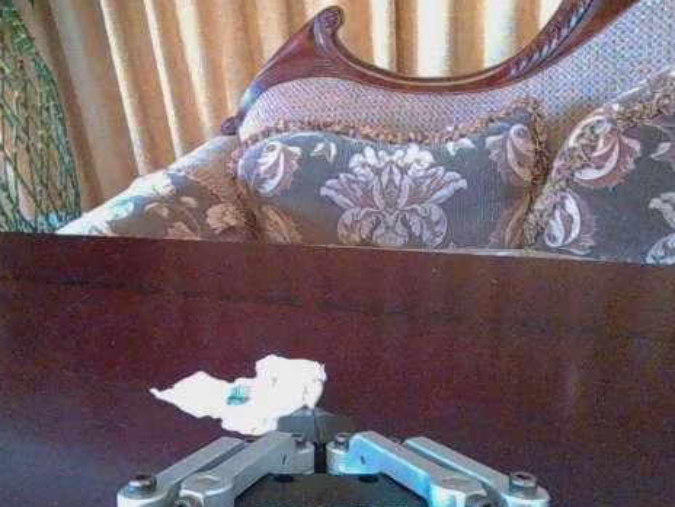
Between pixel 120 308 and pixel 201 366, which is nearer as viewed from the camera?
pixel 201 366

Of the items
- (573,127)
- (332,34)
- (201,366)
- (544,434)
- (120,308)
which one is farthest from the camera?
(332,34)

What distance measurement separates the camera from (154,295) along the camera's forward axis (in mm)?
347

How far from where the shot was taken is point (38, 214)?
6.406 ft

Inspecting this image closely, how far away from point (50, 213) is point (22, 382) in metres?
1.93

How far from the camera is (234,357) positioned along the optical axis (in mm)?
279

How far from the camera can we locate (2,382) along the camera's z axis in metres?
0.28

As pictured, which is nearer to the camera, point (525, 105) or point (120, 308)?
point (120, 308)

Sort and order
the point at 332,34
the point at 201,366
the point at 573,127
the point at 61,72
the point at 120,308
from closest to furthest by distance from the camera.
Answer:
the point at 201,366 → the point at 120,308 → the point at 573,127 → the point at 332,34 → the point at 61,72

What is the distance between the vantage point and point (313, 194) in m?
1.33

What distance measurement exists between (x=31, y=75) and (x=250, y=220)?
94.7cm

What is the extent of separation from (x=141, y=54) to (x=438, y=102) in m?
1.35

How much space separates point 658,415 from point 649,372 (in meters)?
0.03

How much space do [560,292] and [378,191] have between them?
1000 millimetres

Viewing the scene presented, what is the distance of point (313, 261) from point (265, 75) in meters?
1.31

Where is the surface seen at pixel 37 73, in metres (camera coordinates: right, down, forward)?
(-0.934, -0.561, 1.723)

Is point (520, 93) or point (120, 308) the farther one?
point (520, 93)

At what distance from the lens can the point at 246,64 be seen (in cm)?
215.1

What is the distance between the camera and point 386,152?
1.31 m

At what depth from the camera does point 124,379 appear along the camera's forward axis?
27.0 cm

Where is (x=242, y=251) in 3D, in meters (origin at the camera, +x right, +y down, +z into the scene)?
(-0.068, -0.001, 0.400)

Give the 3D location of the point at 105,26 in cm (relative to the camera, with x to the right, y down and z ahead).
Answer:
(-91.2, -89.0, 221.6)

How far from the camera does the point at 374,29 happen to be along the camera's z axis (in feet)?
6.41
